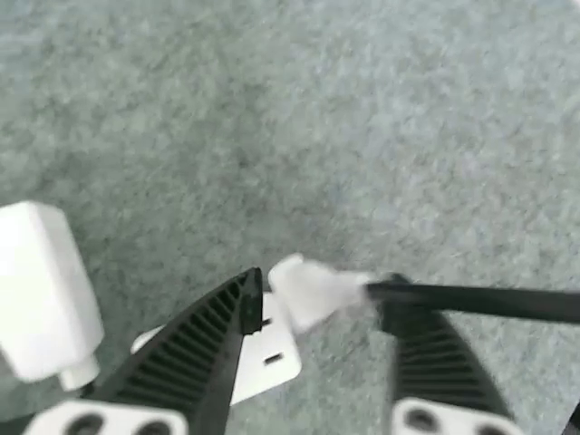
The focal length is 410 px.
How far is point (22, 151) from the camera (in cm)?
14.8
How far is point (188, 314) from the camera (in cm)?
10.7
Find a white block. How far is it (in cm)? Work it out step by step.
Pixel: (45, 290)
Edges: (52, 206), (52, 375)
Size in pixels = 375 - 206 = 169 px
True size: about 5.2 cm
Depth = focal length * true size / size in pixels = 410 * 5.2 / 169 = 12.6 cm
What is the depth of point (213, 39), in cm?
17.1
